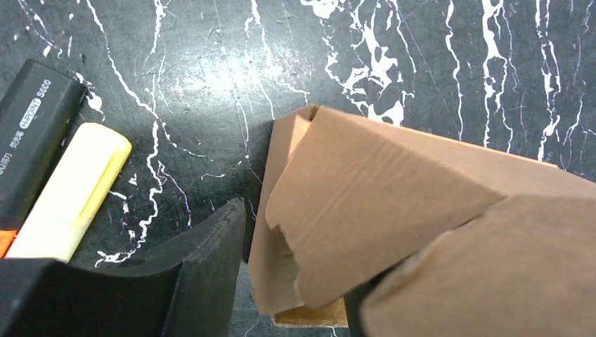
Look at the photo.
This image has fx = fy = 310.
If this image were spun half a turn, would the gripper appear left of the orange-tipped black marker at (40, 103)?
yes
If the gripper's shell got scuffed by the orange-tipped black marker at (40, 103), which side, right or left in the camera's view, would the scuff most likely be on?
left
